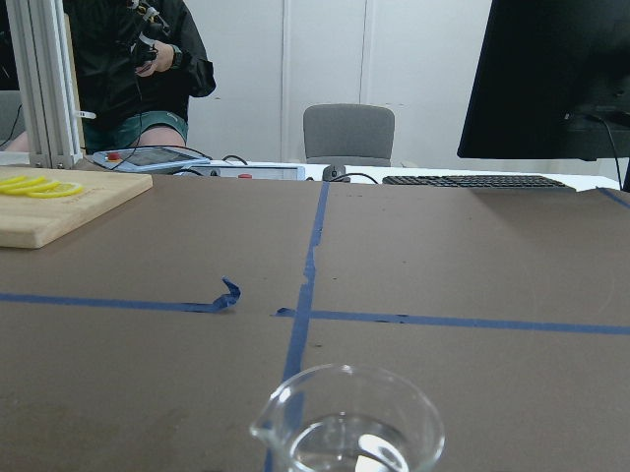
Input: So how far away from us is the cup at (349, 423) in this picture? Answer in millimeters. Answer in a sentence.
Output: As far as I can tell, the cup at (349, 423) is 213 mm from the camera.
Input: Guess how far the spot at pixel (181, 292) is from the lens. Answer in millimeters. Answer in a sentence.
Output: In this image, the depth of the spot at pixel (181, 292) is roughly 332 mm.
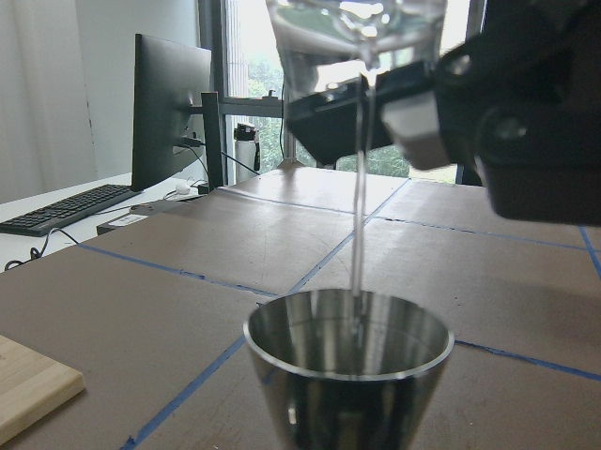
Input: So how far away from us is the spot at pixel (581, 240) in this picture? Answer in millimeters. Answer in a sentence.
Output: As far as I can tell, the spot at pixel (581, 240) is 810 mm from the camera.
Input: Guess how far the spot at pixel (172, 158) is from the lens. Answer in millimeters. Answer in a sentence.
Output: In this image, the depth of the spot at pixel (172, 158) is roughly 1087 mm.
